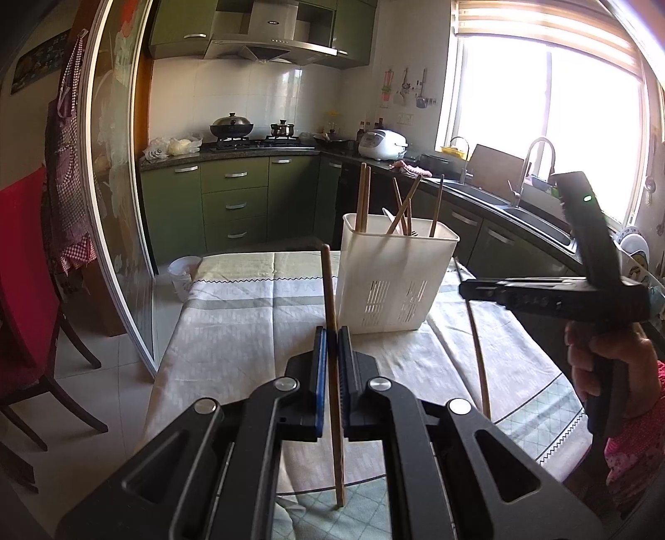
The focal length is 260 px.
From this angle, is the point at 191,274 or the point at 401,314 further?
the point at 191,274

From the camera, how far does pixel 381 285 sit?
0.998 ft

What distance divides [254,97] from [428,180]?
1581 mm

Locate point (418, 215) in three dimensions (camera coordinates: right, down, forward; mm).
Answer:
(418, -270, 1139)

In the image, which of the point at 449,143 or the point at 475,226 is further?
the point at 449,143

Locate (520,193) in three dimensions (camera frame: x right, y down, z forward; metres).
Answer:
(0.977, -0.405, 0.996)

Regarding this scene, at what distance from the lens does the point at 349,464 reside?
195 millimetres

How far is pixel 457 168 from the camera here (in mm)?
1381

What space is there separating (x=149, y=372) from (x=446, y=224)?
1.501 m

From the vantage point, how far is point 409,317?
347 mm

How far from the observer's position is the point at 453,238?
0.281 m

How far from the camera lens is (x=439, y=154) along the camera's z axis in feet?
4.925

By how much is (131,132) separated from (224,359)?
4.562ft

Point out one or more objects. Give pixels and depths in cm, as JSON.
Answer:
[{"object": "white holder", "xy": [395, 283], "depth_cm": 30.4}, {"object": "dark chopstick", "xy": [331, 299], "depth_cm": 12.9}, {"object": "clothed table", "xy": [233, 332], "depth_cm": 32.6}]

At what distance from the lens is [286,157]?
1.598 m

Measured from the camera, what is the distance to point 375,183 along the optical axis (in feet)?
4.329

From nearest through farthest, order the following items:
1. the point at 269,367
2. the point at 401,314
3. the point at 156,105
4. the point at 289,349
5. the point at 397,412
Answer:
1. the point at 397,412
2. the point at 269,367
3. the point at 289,349
4. the point at 401,314
5. the point at 156,105

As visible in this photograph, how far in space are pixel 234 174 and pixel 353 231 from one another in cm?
149.1
